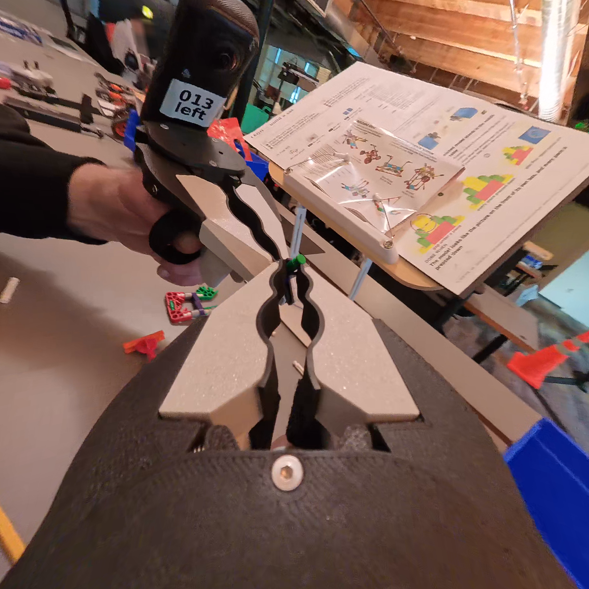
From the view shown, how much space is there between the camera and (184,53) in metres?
0.153

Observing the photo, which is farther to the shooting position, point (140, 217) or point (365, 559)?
point (140, 217)

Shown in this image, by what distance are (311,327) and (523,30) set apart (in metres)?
5.748

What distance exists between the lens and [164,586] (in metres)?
0.038

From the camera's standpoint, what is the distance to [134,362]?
260mm

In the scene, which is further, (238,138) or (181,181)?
(238,138)

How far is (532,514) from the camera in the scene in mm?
307

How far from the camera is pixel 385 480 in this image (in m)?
0.049

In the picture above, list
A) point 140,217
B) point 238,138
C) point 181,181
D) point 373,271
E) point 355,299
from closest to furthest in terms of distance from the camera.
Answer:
point 181,181 → point 140,217 → point 355,299 → point 238,138 → point 373,271

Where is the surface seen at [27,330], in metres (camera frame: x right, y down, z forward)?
(-0.245, 0.032, 0.241)

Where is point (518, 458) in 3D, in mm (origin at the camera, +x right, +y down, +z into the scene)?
(262, 190, 319)

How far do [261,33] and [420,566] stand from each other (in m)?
1.315

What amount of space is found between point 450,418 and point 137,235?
255mm

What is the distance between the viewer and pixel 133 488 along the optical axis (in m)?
0.047

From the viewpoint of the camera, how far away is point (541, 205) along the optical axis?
0.303m

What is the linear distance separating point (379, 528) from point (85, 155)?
0.758 m

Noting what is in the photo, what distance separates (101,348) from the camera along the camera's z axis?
0.257 m

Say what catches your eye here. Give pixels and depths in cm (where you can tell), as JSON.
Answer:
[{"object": "purple connector", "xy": [288, 283]}, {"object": "white rod", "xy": [8, 290], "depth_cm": 25.5}, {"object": "green rod", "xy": [295, 262], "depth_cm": 13.6}]
